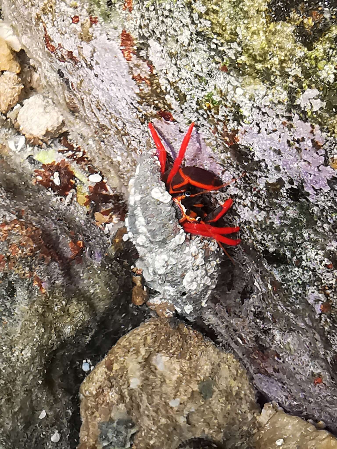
shallower of pixel [181, 47] and the tan rock seen at [39, 118]:
Pixel [181, 47]
farther from viewpoint pixel [92, 241] vs pixel [333, 16]:
Pixel [92, 241]
pixel [196, 234] distance from lens:
109 mm
Euclidean distance the tan rock seen at [39, 118] to pixel [92, 241]:
32 mm
